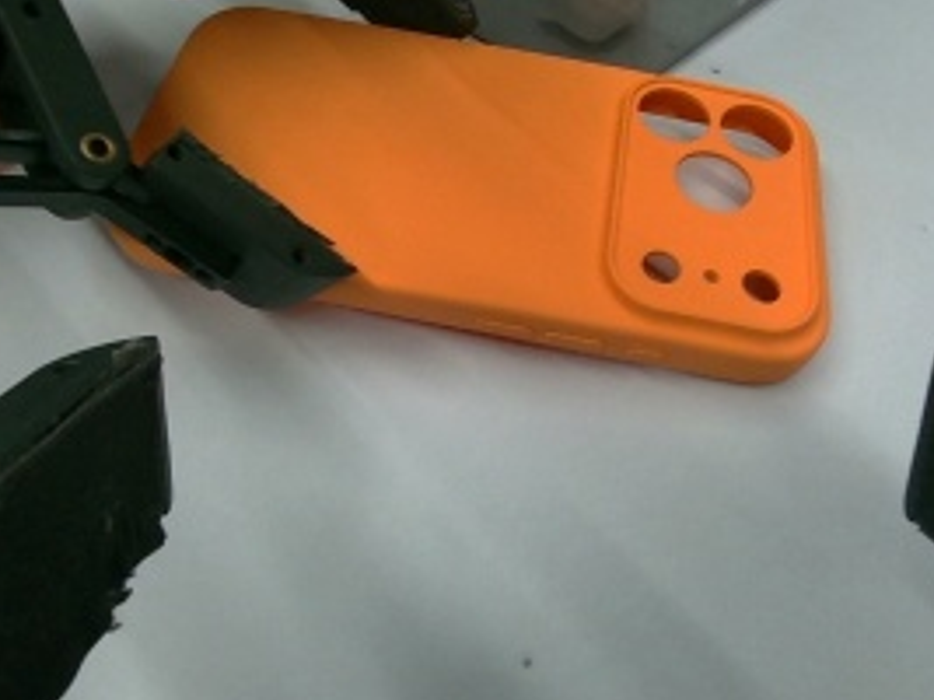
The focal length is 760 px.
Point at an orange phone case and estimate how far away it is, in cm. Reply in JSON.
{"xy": [568, 204], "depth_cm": 16.5}
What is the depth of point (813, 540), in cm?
13.4
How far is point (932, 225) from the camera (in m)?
0.175
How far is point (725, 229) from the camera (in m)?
0.160
